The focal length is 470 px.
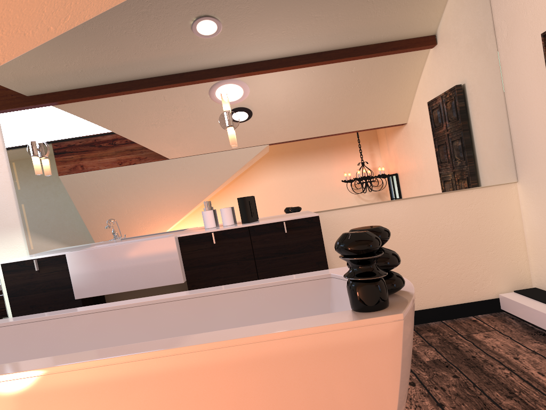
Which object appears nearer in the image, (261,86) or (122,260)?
(122,260)

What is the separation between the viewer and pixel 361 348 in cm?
116

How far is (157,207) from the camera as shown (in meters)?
3.07

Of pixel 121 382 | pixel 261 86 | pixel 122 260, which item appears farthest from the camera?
pixel 261 86

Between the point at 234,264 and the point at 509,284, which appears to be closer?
the point at 234,264

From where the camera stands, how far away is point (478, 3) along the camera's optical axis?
10.0 feet

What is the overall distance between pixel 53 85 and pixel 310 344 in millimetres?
2674

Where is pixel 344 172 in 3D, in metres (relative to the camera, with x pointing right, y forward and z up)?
(0.46, 3.07, 0.34)

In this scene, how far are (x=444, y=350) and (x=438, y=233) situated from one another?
811 mm

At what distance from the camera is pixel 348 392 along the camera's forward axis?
3.86ft

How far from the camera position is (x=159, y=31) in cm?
304

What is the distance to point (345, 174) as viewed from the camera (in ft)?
10.1

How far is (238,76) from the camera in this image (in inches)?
120

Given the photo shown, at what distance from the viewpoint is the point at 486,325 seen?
293 centimetres

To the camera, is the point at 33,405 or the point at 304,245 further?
the point at 304,245

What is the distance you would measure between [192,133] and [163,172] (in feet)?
1.02

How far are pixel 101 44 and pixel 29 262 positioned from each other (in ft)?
4.73

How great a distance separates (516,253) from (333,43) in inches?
72.0

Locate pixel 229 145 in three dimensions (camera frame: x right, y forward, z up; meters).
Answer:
(-0.28, 3.05, 0.51)

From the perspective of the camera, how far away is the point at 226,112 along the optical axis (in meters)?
2.97

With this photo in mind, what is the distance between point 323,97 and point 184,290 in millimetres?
1555

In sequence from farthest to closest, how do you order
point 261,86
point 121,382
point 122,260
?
1. point 261,86
2. point 122,260
3. point 121,382

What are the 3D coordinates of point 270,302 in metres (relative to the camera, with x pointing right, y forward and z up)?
(-0.01, 1.85, -0.31)
